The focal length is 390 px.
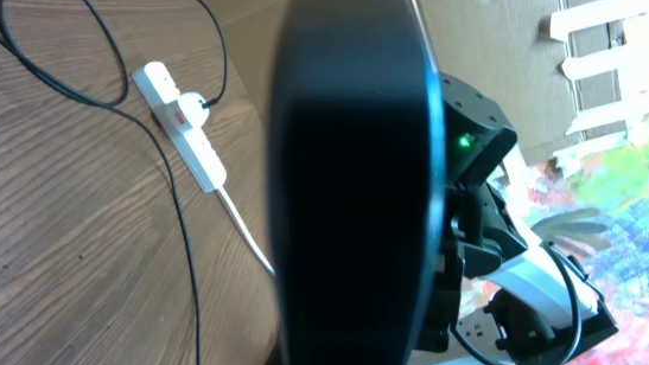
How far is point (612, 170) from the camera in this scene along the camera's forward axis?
3.245ft

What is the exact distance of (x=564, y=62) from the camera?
878 millimetres

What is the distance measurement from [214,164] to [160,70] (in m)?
0.154

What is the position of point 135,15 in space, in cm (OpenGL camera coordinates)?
(-28.4, 25.1, -59.5)

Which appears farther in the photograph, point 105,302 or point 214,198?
point 214,198

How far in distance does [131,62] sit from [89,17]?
0.070 m

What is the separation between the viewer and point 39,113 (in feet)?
1.265

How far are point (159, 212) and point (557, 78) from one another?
0.912 metres

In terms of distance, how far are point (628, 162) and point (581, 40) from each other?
370 mm

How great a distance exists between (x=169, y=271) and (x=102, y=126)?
7.40 inches

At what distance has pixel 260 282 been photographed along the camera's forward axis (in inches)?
26.91

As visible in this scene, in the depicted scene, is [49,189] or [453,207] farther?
[49,189]

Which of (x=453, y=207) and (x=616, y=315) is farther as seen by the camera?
(x=616, y=315)

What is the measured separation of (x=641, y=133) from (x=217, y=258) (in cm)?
106.4

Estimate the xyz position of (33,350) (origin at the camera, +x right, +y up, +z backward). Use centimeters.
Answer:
(-22.7, -13.1, -31.1)

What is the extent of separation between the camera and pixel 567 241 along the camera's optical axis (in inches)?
42.99

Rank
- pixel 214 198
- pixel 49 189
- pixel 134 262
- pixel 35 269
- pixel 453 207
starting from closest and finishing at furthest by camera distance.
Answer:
pixel 453 207, pixel 35 269, pixel 49 189, pixel 134 262, pixel 214 198

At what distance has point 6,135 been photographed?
1.142ft

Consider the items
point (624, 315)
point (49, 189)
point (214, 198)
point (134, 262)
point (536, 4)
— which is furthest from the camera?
point (624, 315)

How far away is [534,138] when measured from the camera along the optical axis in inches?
37.96

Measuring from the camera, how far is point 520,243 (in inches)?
12.02

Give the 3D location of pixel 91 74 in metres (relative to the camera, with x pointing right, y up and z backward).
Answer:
(-0.275, 0.129, -0.469)

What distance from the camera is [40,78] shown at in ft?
1.308
